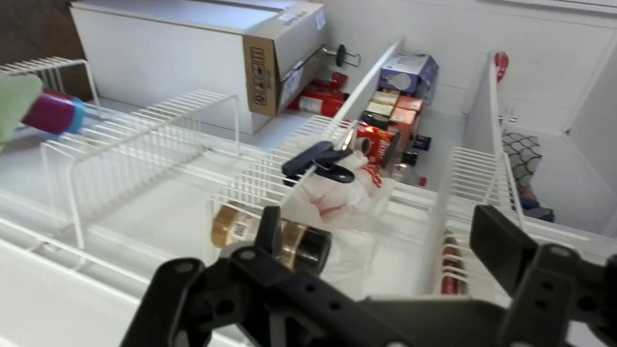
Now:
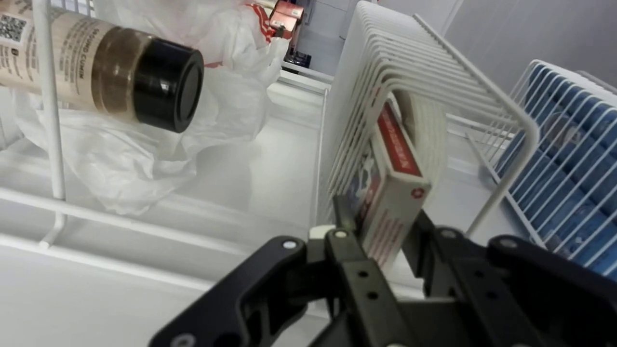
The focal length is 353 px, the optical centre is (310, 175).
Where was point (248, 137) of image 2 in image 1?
[361, 270]
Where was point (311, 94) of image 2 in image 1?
[418, 210]
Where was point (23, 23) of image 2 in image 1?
[245, 227]
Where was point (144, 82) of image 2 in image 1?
[300, 254]
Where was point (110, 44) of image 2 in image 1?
[284, 234]
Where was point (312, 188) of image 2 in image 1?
hidden
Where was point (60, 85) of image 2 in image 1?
hidden
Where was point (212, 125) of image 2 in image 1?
[338, 263]
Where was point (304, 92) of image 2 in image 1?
[412, 208]
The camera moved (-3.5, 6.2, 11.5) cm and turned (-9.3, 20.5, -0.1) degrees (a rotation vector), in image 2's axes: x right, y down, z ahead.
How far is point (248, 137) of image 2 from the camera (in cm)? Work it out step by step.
Same point in image 1: (361, 270)
Lens distortion: small
Without the rotation = (361, 270) rotated by (9.3, -20.5, 0.1) degrees = (233, 211)
Disparity in y = 211 - 137 = 74 px
Pixels from centre = 211 - 175 = 36 px
Depth = (focal length * move down - pixels from centre * move ahead) / disparity = (353 * 6.2 - 36 * 11.5) / 74 = (2188.6 - 414) / 74 = 1774.6 / 74 = 24.0 cm
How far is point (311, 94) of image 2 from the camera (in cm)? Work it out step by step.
Same point in image 1: (418, 210)
Lens distortion: small
Without the rotation = (418, 210) rotated by (9.3, -20.5, 0.1) degrees = (288, 152)
Disparity in y = 152 - 94 = 58 px
Pixels from centre = 152 - 175 = -23 px
Depth = (focal length * move down - pixels from centre * move ahead) / disparity = (353 * 6.2 - (-23) * 11.5) / 58 = (2188.6 - (-264.5)) / 58 = 2453.1 / 58 = 42.3 cm
